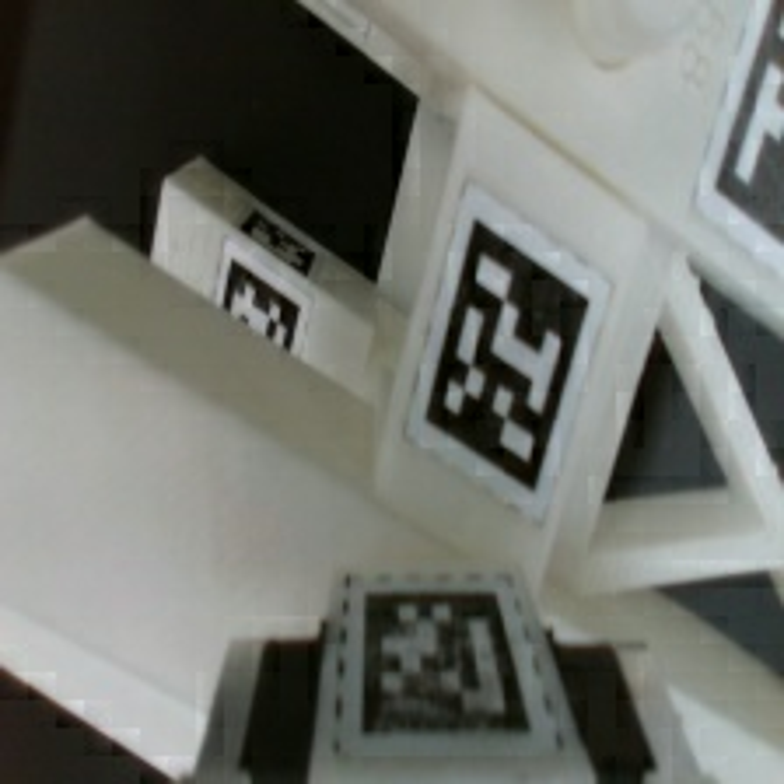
For the square tag at (516, 320), the width is 1.0in.
Looking through the camera, the square tag at (516, 320) is about 3.4in away.
